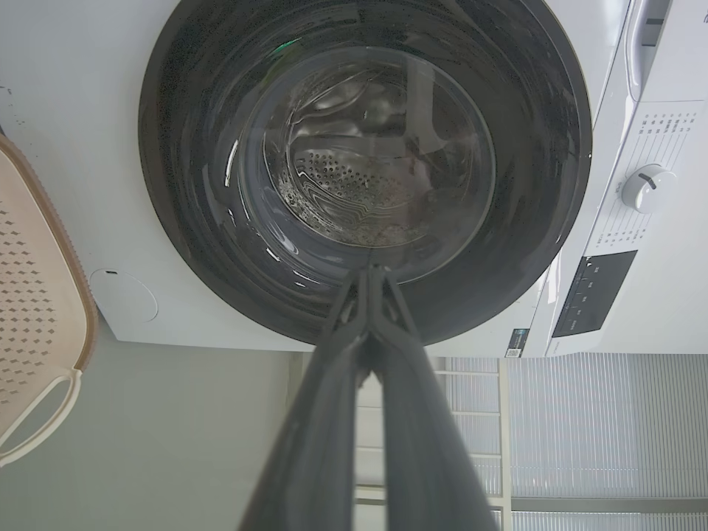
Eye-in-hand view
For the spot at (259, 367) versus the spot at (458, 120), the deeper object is the spot at (259, 367).
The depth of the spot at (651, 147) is 38.4 cm.
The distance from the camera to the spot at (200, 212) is 45.6 cm.
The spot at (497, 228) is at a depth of 43.9 cm.
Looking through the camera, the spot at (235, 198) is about 46.3 cm away.
